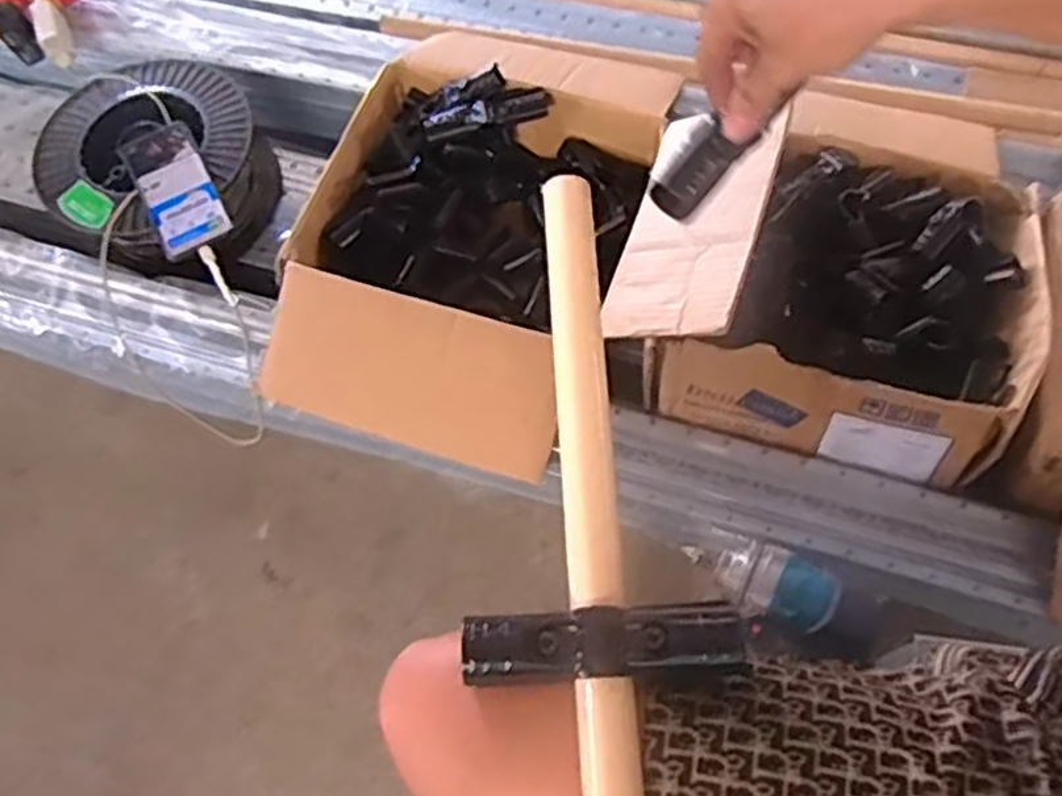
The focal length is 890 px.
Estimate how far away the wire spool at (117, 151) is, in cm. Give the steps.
Endpoints: (31, 166), (281, 168)
Real span ≈ 29.3 cm
Apparent span = √((281 − 31)² + (168 − 166)²) = 250 px
Depth = focal length × real span ÷ apparent span = 890 × 29.3 ÷ 250 = 104.3 cm
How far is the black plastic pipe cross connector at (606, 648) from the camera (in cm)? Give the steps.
Endpoints: (460, 652), (751, 632)
Real span ≈ 13.9 cm
Apparent span = √((751 − 460)² + (652 − 632)²) = 292 px
Depth = focal length × real span ÷ apparent span = 890 × 13.9 ÷ 292 = 42.4 cm
